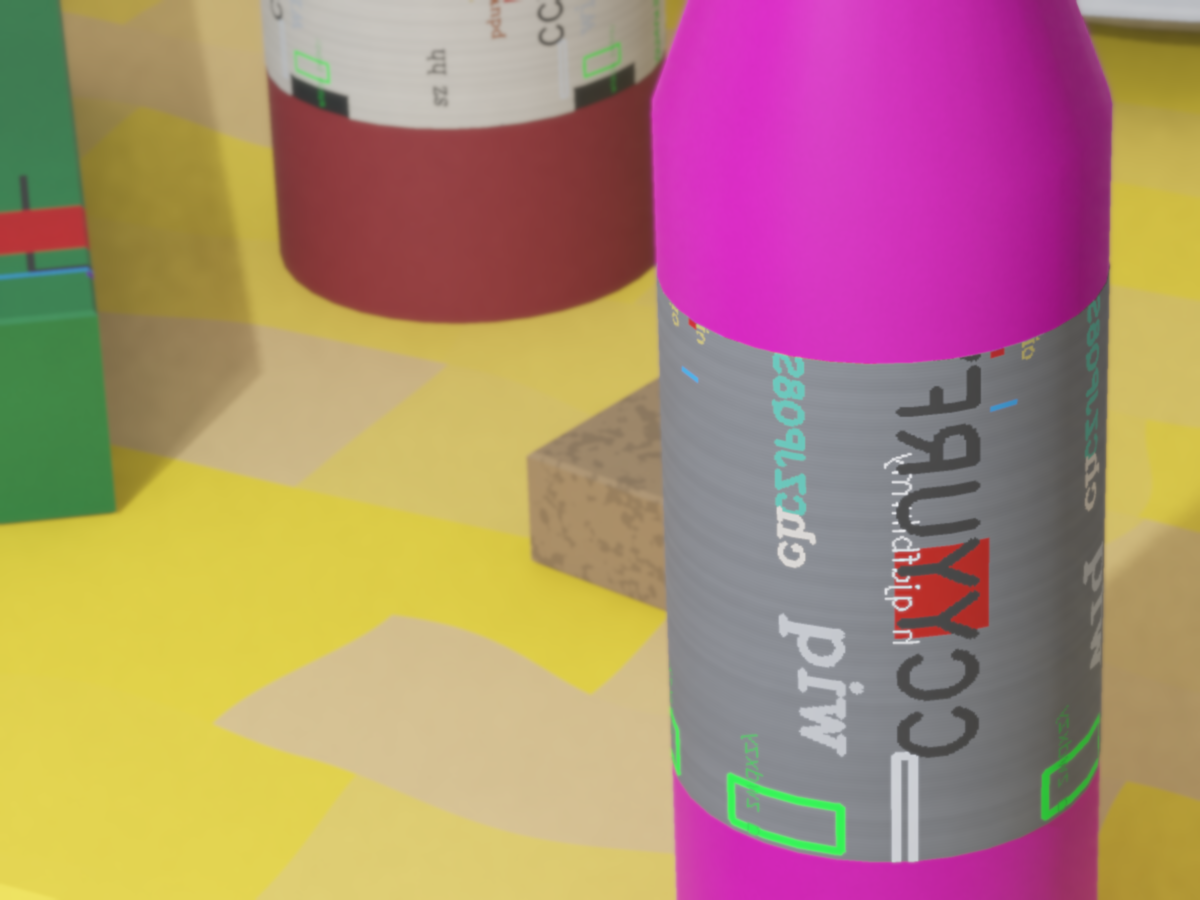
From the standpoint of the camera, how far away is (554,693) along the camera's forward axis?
737 mm

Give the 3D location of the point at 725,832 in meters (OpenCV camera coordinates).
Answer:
(0.017, 0.052, 0.628)

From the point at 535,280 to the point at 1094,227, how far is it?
0.274 m

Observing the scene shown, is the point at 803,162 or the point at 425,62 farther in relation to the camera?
the point at 425,62

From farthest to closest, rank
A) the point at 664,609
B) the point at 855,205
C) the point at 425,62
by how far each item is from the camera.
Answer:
1. the point at 425,62
2. the point at 664,609
3. the point at 855,205

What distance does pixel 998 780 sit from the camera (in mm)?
615

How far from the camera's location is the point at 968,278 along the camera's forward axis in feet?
1.897

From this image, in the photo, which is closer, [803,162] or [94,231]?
[803,162]

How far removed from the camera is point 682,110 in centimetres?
58.6

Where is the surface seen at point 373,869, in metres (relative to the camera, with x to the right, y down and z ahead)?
(-0.034, 0.063, 0.693)

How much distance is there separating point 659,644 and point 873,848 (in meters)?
0.138

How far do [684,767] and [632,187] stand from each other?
24.6cm

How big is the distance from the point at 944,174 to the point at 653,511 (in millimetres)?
187

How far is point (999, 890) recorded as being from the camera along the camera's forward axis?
0.623 metres

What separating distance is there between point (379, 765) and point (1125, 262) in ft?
0.718

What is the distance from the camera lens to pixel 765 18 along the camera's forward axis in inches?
22.59

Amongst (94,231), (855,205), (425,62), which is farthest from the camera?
(94,231)

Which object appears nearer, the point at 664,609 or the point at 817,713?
the point at 817,713

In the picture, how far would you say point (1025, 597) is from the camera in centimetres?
60.4

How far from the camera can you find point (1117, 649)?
2.438 ft

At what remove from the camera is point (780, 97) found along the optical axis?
57.3cm

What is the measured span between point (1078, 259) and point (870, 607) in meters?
0.053

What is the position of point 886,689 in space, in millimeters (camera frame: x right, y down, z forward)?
(38, 32, 604)
